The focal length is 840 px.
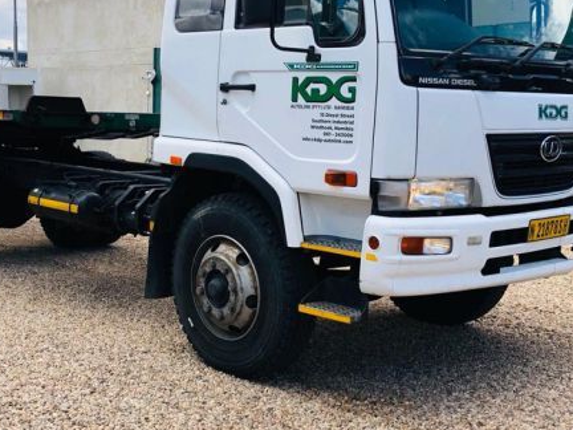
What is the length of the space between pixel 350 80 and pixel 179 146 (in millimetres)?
1272

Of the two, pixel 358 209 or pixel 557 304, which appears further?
pixel 557 304

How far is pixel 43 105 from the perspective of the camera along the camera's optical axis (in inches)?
277

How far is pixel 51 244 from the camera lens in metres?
8.71

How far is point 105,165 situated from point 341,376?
3.35 meters

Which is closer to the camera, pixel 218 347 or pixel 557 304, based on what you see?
pixel 218 347

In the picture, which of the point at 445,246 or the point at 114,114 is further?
the point at 114,114

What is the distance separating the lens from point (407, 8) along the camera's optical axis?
4051mm

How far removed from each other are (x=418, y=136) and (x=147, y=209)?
7.75 ft

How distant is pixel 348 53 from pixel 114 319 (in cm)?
279

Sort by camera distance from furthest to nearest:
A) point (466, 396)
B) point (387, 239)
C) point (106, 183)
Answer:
point (106, 183) > point (466, 396) > point (387, 239)

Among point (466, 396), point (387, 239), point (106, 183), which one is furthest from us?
point (106, 183)

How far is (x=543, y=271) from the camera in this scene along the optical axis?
4.49m

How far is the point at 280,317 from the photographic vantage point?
4316 mm

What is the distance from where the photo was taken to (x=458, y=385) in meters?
4.80

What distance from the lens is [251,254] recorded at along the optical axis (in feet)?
14.6

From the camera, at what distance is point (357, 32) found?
3993 millimetres

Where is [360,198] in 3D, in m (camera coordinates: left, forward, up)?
(-0.34, 4.04, 0.08)

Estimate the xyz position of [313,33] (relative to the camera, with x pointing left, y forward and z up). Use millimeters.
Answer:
(-127, 4129, 875)

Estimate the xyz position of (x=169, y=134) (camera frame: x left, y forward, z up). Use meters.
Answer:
(0.70, 5.00, 0.48)

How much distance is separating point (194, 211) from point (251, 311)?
70 centimetres

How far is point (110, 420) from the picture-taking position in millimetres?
3977

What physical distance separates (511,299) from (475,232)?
3139 millimetres
